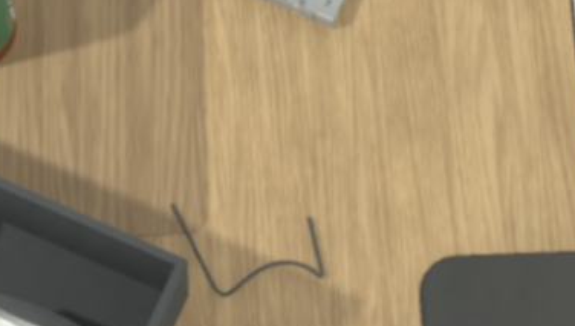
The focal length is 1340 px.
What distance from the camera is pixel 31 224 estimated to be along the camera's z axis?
2.788ft

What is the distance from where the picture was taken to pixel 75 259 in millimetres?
885

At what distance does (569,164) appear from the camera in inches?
36.68

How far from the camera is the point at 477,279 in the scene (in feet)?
2.937

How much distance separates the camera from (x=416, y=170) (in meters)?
0.923
